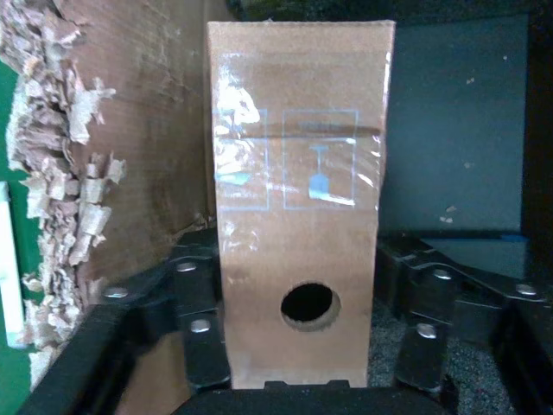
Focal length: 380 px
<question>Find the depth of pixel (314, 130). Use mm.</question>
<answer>It's about 118mm away.</answer>
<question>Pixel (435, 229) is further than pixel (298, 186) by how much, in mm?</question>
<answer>160mm farther.</answer>
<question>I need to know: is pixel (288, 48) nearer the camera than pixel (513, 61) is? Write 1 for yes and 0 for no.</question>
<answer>1</answer>
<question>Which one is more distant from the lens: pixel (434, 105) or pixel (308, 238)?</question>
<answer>Pixel (434, 105) is deeper.</answer>
